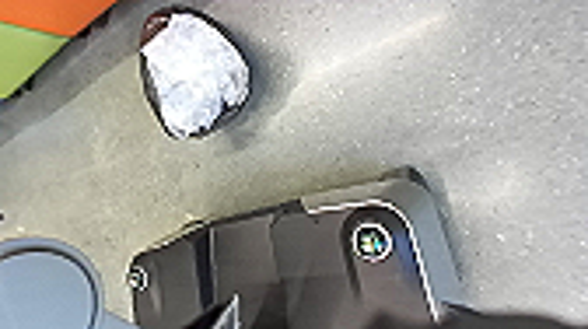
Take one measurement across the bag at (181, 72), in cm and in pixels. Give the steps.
True size ≈ 22.6 cm
Edge pixels: (148, 91), (234, 44)
Size in the image = √((234 - 148)² + (91 - 44)²) = 98 px
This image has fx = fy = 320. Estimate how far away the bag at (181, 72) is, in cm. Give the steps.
Distance from the camera = focal length × true size / size in the image = 320 × 22.6 / 98 = 73.8 cm
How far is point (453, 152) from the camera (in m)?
0.64
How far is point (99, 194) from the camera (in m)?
1.24
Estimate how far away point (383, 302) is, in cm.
42.9
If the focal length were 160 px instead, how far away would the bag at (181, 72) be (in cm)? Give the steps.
Distance from the camera = focal length × true size / size in the image = 160 × 22.6 / 98 = 36.9 cm
